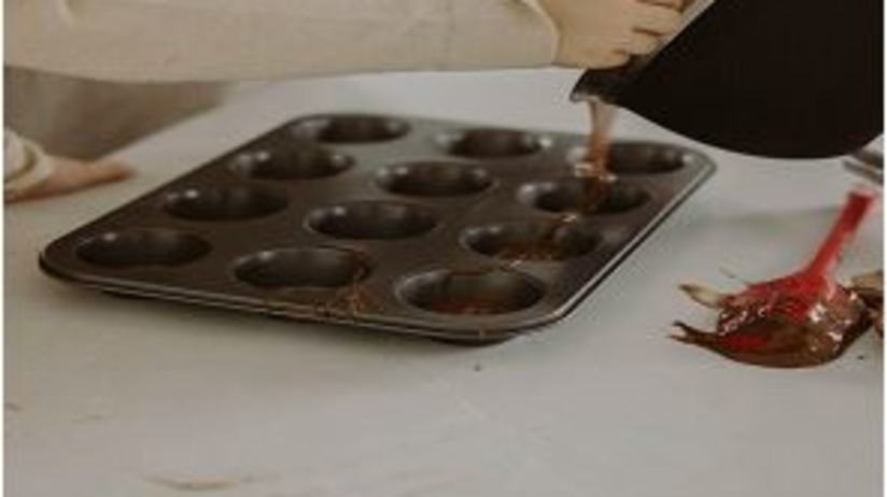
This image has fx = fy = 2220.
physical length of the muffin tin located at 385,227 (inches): 14.2
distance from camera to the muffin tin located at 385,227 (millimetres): 1234
